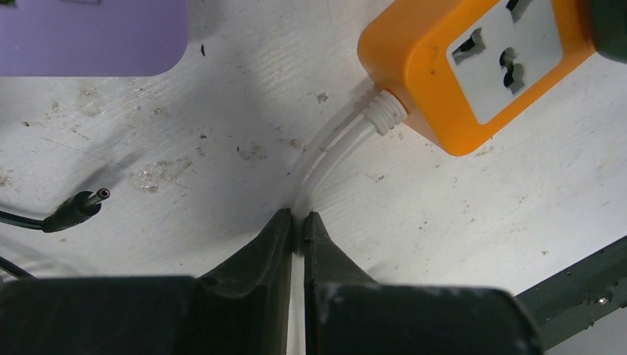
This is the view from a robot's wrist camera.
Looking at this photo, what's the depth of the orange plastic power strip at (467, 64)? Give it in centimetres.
About 9.9 cm
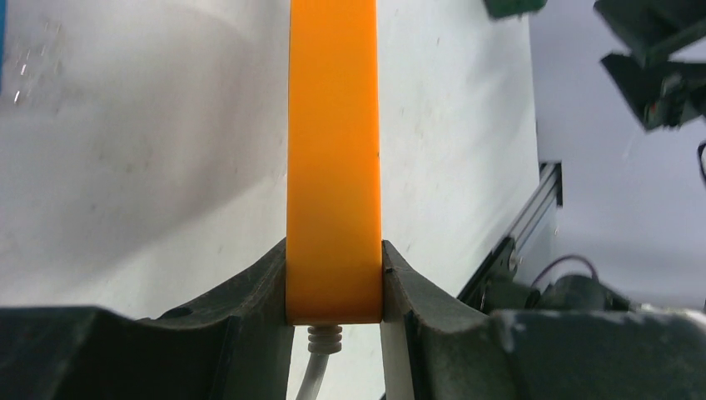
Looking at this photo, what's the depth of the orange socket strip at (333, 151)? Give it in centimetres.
About 11.9 cm
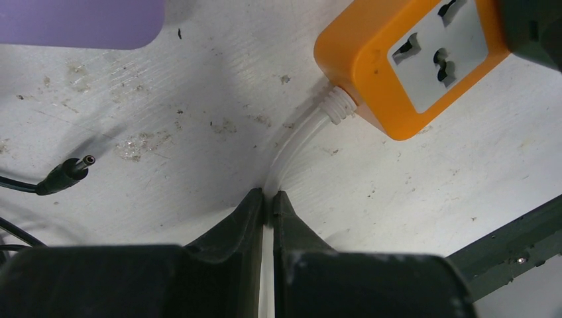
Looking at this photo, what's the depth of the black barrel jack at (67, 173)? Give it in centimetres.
About 9.5 cm
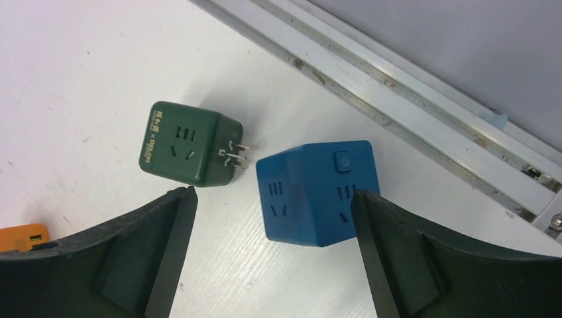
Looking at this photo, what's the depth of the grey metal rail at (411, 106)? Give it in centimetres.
About 24.5 cm
